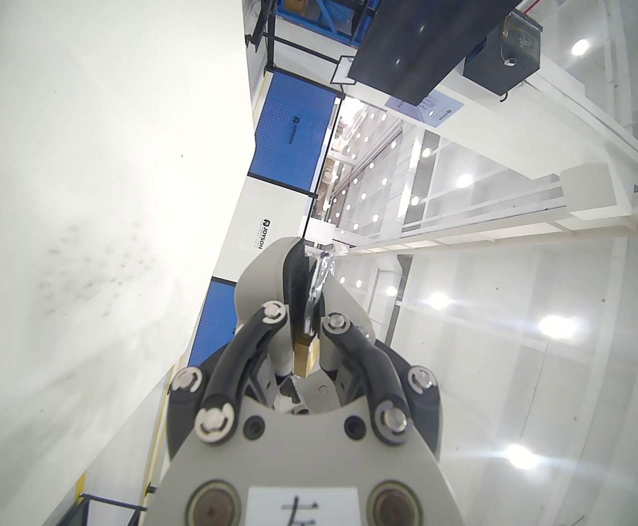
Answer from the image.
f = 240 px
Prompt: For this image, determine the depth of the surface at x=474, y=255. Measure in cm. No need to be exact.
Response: 523 centimeters

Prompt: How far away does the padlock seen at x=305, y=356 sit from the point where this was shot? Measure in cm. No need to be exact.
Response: 12 centimeters

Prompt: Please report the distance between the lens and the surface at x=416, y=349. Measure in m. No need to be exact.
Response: 5.71 meters

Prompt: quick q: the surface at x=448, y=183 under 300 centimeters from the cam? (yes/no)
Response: no

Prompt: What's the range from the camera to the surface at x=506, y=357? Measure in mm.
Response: 4270 millimeters

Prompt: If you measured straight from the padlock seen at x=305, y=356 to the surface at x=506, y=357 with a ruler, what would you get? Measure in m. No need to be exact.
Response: 5.80 meters

